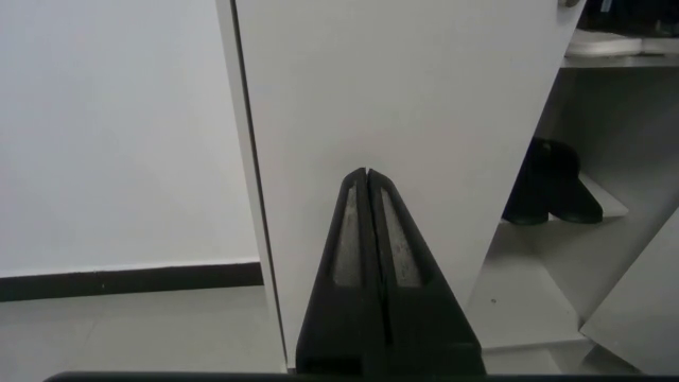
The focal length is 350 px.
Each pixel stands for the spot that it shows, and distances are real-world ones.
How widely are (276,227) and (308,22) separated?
153mm

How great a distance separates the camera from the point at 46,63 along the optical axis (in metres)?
0.42

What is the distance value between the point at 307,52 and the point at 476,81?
11.4 centimetres

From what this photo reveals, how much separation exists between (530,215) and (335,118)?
28.8cm

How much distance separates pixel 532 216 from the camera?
39.8 cm

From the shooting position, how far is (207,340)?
1.966ft

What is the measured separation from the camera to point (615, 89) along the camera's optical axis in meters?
0.44

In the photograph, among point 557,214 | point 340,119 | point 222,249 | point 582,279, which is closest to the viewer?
point 340,119

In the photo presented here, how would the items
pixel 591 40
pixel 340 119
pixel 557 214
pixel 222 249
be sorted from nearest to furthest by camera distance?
pixel 340 119 < pixel 591 40 < pixel 557 214 < pixel 222 249

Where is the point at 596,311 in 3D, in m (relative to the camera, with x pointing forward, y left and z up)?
(0.468, -0.346, -0.156)

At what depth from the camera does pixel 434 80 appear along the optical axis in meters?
0.23

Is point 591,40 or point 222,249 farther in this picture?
point 222,249

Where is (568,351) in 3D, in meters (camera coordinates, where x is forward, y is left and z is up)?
(0.550, -0.361, -0.247)

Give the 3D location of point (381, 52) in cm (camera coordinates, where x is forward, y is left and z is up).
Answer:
(21.1, -2.6, 8.6)

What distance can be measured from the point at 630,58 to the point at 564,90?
0.785 ft

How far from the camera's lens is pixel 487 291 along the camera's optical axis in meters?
0.56

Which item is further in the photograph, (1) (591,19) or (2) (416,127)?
(1) (591,19)

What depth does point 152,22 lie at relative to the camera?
1.339 ft

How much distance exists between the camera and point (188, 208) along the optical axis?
22.29 inches

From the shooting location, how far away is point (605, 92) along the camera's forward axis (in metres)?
0.46

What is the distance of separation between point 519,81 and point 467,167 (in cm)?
7.1

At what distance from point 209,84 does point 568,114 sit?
1.705 ft

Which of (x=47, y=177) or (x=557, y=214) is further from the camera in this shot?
(x=47, y=177)
